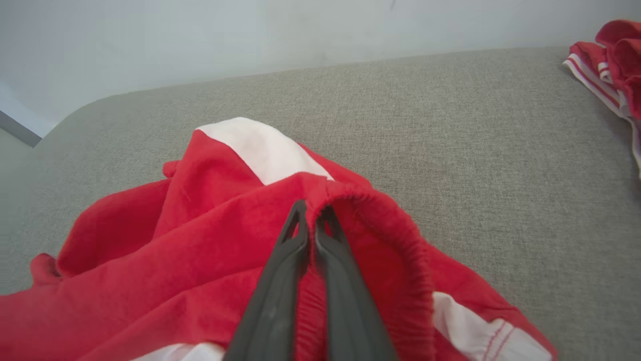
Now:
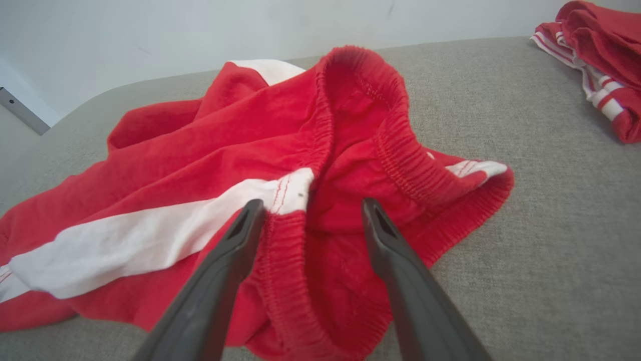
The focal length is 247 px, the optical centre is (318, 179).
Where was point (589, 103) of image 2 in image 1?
[639, 180]
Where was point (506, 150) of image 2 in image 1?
[539, 255]
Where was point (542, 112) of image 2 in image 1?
[583, 192]
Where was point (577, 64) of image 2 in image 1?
[624, 112]
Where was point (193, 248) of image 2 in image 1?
out of view
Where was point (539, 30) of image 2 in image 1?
[574, 52]
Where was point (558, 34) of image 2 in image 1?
[601, 66]
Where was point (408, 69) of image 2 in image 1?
[416, 107]
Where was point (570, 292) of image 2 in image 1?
out of view
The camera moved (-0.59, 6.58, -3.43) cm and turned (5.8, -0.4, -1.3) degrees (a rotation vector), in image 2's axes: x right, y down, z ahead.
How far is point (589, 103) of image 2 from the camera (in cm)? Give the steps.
Match in image 1: (639, 180)
Lens distortion: too large to triangulate
Depth by eye ≈ 15.3 cm
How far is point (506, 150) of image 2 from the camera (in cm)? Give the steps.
Match in image 1: (539, 255)
Lens distortion: too large to triangulate
Depth by eye ≈ 13.9 cm
